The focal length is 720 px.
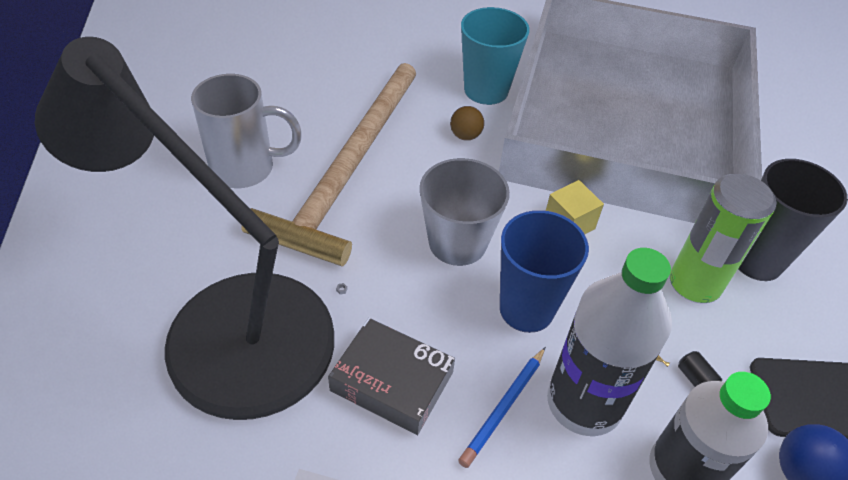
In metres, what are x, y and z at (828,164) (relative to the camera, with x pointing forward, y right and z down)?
(0.848, 0.475, -0.089)

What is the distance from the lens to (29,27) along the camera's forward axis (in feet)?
7.33

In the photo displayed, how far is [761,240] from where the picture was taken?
2.269 ft

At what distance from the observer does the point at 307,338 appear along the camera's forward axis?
64.5cm

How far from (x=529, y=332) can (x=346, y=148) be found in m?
0.29

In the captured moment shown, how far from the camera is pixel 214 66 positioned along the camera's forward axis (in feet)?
3.00

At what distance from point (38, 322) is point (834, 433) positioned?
68.9 centimetres

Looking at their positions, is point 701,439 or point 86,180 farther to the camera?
point 86,180

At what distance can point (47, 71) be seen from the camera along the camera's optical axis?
6.904ft

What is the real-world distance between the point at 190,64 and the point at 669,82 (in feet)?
2.01

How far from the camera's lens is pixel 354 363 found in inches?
24.40

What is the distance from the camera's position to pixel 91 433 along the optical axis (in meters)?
0.60

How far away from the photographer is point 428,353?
0.63 metres

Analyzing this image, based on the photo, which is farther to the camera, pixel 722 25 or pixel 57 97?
pixel 722 25

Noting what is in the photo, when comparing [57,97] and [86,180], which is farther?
[86,180]

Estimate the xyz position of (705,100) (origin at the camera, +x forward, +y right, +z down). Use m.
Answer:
(0.909, 0.354, -0.176)

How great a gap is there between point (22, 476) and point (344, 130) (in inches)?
18.73
